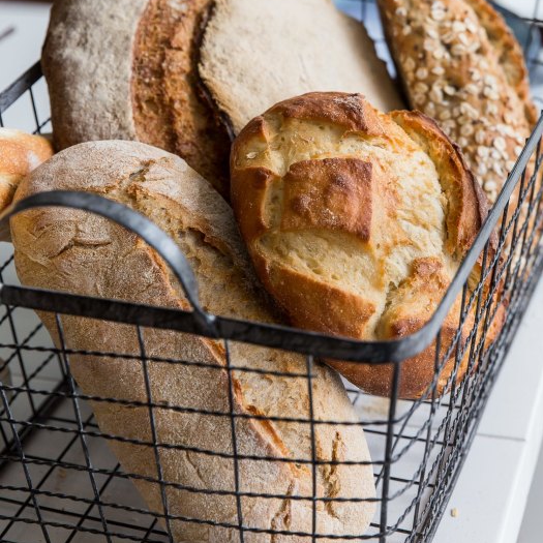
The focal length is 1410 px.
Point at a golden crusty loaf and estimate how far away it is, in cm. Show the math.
Position in the image: (357, 223)
Endpoints: (291, 99), (444, 385)
Apparent size = sqrt((444 - 291)**2 + (385 - 99)**2) = 324 px
Physical size ~ 20.0 cm
Depth = focal length * physical size / apparent size = 1410 * 20.0 / 324 = 87.0 cm
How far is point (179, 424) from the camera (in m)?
0.83
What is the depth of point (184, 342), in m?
0.83
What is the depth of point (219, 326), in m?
0.75
